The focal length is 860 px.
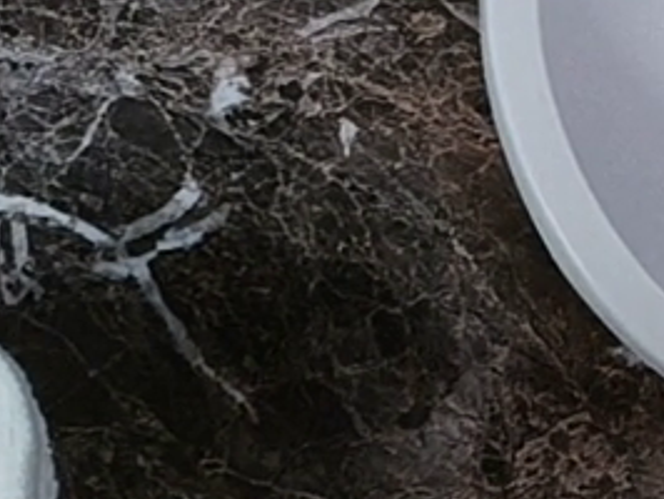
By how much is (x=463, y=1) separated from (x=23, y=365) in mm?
143

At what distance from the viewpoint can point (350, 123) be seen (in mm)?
207

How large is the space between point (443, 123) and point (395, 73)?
0.055 ft

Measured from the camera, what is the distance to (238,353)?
0.646 ft

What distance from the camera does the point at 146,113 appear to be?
0.669 feet

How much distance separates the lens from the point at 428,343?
0.200m

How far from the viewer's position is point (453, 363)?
20.0 centimetres

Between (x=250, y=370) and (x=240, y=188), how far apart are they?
0.043m

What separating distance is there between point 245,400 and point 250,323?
18 mm

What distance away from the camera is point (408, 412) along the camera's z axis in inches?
7.77

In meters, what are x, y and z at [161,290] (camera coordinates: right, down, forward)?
(-0.040, 0.010, 0.198)

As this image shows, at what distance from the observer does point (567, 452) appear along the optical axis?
198mm

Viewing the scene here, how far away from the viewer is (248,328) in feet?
0.650

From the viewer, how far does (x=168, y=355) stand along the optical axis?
19.6 cm

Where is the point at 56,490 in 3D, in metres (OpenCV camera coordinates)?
(-0.064, 0.056, 0.187)

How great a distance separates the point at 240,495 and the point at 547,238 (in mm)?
103

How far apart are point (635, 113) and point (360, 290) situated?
8.5 centimetres

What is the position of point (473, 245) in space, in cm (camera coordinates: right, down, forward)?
(3.4, -0.1, 20.4)
